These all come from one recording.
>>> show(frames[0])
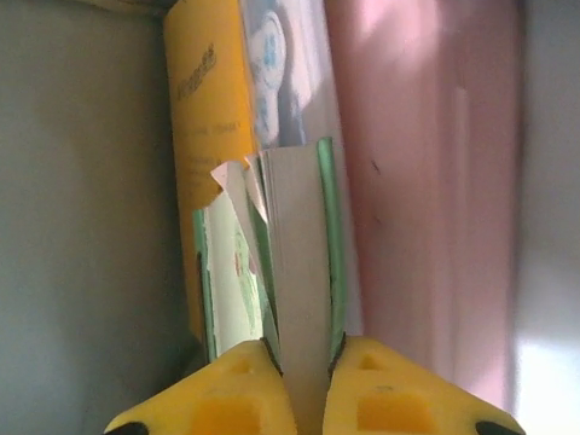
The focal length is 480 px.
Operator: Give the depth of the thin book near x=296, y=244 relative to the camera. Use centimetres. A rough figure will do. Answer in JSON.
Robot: {"estimate_cm": 9}
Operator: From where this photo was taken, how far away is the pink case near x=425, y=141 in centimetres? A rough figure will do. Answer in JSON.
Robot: {"estimate_cm": 10}
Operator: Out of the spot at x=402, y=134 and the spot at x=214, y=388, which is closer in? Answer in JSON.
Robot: {"estimate": "spot at x=214, y=388"}
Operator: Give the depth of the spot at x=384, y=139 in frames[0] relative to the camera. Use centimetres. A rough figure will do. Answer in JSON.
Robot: {"estimate_cm": 11}
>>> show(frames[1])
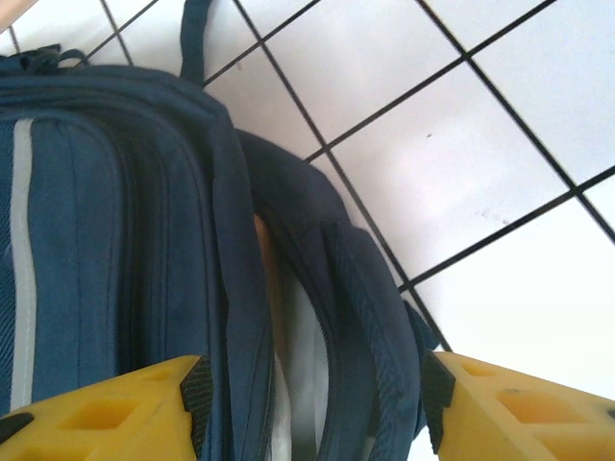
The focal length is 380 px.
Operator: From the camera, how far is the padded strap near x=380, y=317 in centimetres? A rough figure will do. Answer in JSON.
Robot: {"estimate_cm": 16}
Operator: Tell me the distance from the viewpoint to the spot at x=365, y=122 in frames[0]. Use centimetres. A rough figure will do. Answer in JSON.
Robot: {"estimate_cm": 12}
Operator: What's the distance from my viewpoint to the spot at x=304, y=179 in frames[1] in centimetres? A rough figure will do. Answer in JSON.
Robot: {"estimate_cm": 20}
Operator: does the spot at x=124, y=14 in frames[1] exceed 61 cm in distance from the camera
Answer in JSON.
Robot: {"estimate": false}
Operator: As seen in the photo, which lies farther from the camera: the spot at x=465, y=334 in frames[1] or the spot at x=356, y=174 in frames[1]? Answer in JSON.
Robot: {"estimate": "spot at x=356, y=174 in frames[1]"}
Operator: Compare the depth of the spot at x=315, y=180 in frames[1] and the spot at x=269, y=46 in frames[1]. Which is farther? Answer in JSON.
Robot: {"estimate": "spot at x=269, y=46 in frames[1]"}
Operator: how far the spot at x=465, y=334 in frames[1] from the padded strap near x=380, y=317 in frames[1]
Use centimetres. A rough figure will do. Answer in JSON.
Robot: {"estimate_cm": 7}
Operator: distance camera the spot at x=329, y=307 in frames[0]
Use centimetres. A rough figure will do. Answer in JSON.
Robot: {"estimate_cm": 9}
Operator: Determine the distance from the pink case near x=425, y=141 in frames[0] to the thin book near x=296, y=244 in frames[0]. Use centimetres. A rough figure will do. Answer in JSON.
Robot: {"estimate_cm": 4}
